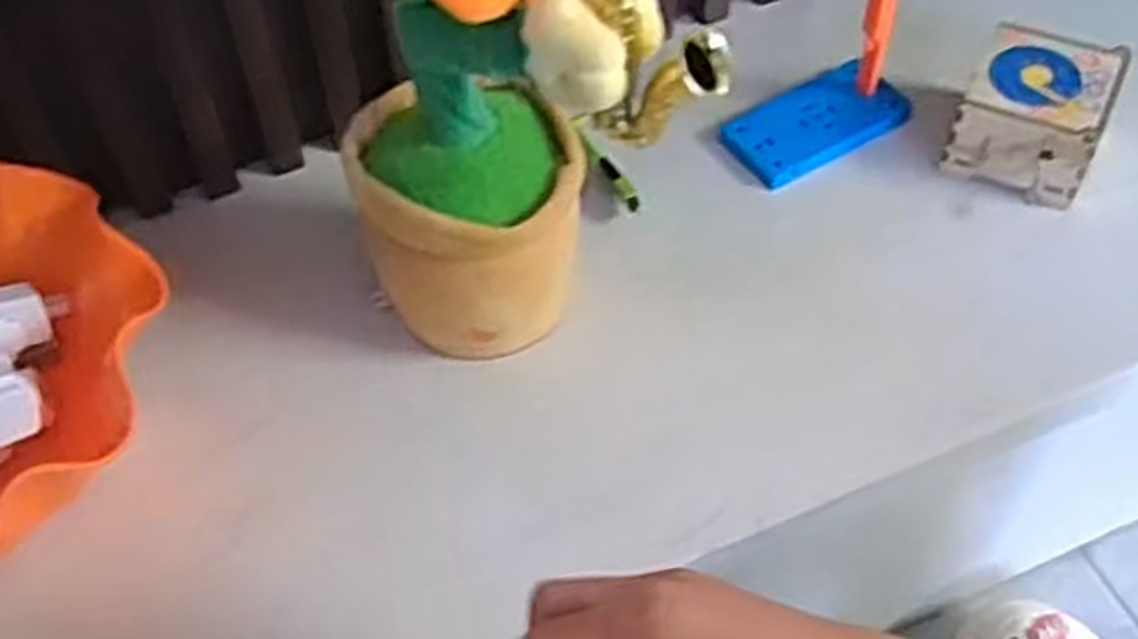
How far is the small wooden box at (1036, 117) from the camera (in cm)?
62.0
